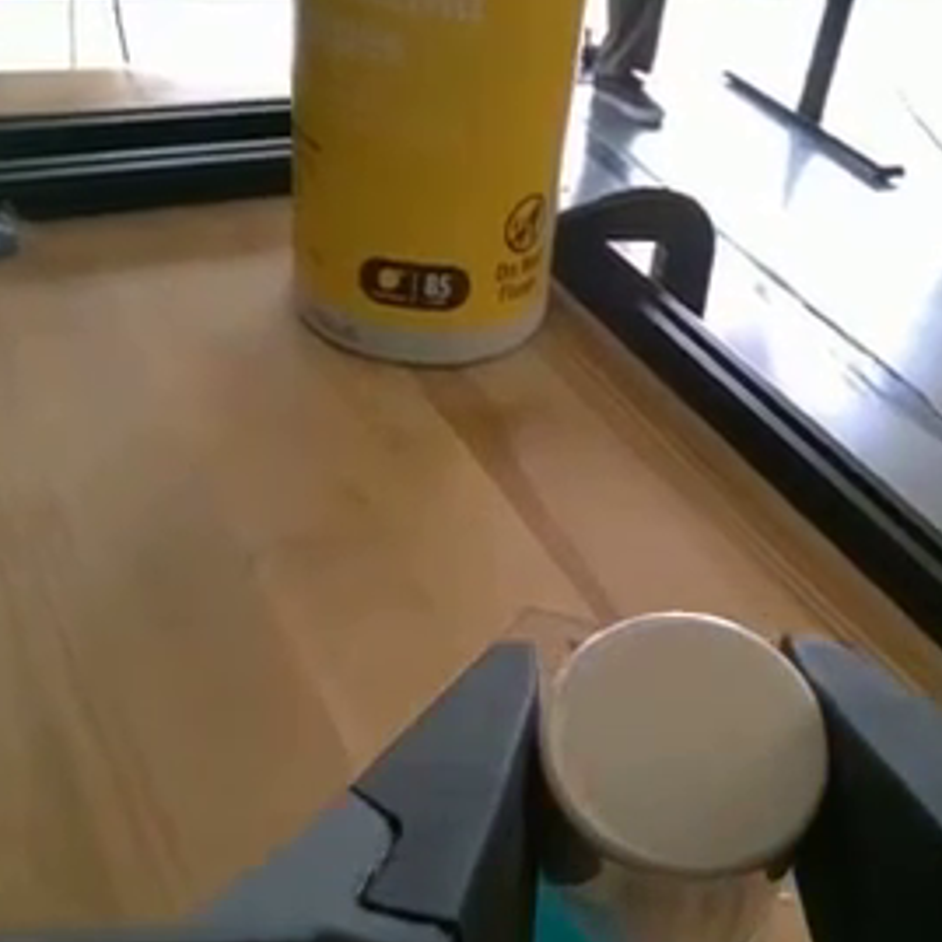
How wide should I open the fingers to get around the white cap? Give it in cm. 2.2 cm
